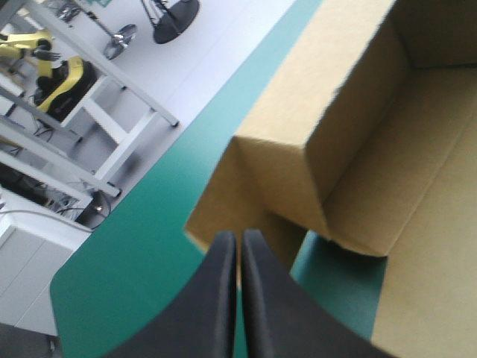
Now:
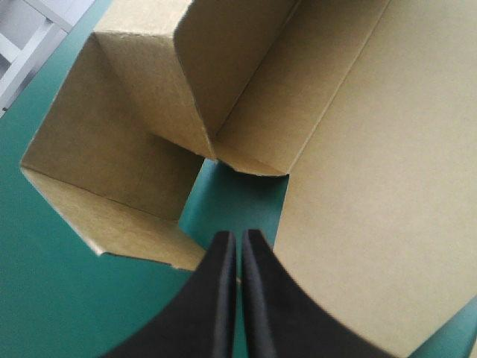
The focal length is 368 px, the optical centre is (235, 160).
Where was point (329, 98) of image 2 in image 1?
[423, 189]
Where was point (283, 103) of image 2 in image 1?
[379, 191]
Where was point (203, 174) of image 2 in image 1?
[303, 251]
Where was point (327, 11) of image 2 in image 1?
[418, 114]
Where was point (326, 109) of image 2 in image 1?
[422, 199]
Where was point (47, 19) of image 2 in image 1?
[151, 108]
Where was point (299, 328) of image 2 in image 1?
on the gripper
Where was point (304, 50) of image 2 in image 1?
[397, 146]
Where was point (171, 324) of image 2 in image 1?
on the gripper
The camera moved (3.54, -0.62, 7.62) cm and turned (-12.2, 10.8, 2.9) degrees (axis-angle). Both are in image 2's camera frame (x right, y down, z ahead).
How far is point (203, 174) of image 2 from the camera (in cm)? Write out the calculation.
In image 1: (303, 251)
Lens distortion: small
Without the rotation = (303, 251) rotated by (12.2, -10.8, -2.9) degrees = (234, 168)
Parallax in x = 234 − 203 = 31 px
Pixels from centre = 234 − 235 = -1 px
Depth = (focal length × move right − pixels from centre × move ahead) / parallax = (368 × 3.54 − (-1) × 7.62) / 31 = (1302.72 − (-7.62)) / 31 = 1310.34 / 31 = 42.3 cm
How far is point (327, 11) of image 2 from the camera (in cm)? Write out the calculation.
In image 1: (418, 114)
Lens distortion: small
Without the rotation = (418, 114) rotated by (12.2, -10.8, -2.9) degrees = (340, 30)
Parallax in y = 30 − 11 = 19 px
Pixels from centre = 30 − 160 = -130 px
Depth = (focal length × move down − pixels from centre × move ahead) / parallax = (368 × (-0.62) − (-130) × 7.62) / 19 = (-228.16 − (-990.6)) / 19 = 762.44 / 19 = 40.1 cm
